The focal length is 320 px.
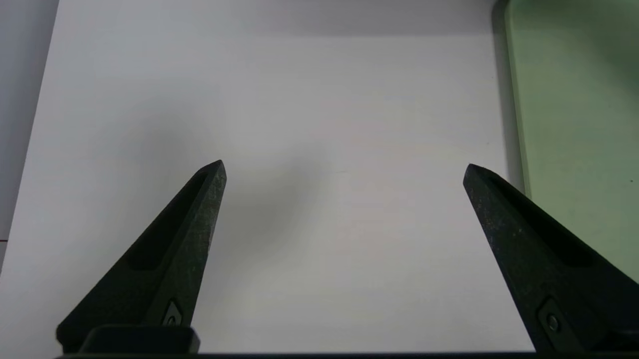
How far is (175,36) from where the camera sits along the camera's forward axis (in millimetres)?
307

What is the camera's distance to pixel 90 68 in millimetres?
303

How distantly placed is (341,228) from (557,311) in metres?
0.189

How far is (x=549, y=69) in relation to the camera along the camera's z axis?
0.280m

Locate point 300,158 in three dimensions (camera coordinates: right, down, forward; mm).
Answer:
(-16, -20, 275)

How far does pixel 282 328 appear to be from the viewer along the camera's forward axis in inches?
9.66

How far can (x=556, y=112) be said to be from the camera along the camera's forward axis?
27.2 centimetres

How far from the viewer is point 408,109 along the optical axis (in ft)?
0.918

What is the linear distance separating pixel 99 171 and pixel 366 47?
10.37 inches

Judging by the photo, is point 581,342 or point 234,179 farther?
point 234,179

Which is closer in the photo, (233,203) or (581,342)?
(581,342)

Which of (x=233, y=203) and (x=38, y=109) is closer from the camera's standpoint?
(x=233, y=203)

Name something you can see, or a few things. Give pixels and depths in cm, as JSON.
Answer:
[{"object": "table", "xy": [299, 100], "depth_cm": 28.6}]

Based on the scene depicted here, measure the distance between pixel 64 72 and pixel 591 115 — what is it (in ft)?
1.567

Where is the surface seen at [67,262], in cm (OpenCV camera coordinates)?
(-20.8, 6.7, 26.4)

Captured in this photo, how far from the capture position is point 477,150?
0.269 meters

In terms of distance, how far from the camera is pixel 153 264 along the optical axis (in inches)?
2.94

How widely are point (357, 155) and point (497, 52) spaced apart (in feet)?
0.527
